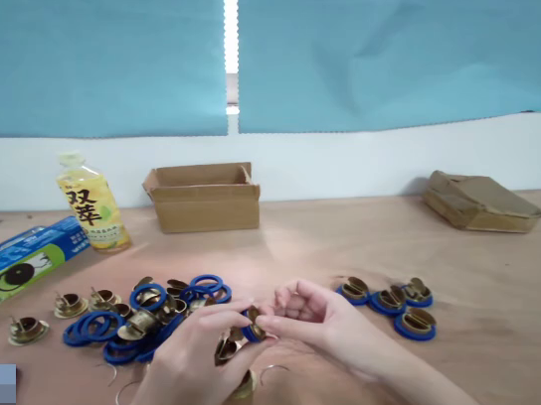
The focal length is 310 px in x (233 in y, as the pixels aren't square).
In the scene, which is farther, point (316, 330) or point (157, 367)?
point (316, 330)

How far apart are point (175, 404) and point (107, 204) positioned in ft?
1.15

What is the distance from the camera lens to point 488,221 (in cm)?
54.3

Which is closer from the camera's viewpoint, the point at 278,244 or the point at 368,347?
the point at 368,347

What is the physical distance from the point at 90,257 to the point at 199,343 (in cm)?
37.9

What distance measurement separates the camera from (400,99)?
62.2 centimetres

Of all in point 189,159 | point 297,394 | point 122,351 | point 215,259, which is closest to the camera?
point 297,394

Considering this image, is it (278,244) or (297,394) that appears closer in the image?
(297,394)

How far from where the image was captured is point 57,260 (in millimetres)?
443

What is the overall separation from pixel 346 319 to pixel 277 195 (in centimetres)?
51.6

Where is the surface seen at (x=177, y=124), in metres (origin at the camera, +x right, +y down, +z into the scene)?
(-0.161, -0.172, 0.543)

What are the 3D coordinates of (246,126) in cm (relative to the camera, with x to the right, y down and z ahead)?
(-4.7, -18.0, 59.4)

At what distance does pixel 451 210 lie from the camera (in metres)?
0.60

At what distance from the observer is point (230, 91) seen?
0.56m

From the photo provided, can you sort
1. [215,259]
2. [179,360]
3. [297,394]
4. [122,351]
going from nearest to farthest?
1. [179,360]
2. [297,394]
3. [122,351]
4. [215,259]

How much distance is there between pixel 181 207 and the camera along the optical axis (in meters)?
0.50

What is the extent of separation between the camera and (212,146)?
0.68 metres

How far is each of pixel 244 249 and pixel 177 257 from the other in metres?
0.11

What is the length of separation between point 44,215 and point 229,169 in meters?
0.41

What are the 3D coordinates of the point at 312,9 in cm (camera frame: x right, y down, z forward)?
(5.8, -37.3, 51.8)

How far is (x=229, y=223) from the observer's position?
0.54 m

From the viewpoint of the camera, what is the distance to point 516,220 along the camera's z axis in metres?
0.54

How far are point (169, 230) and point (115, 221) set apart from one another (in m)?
0.11
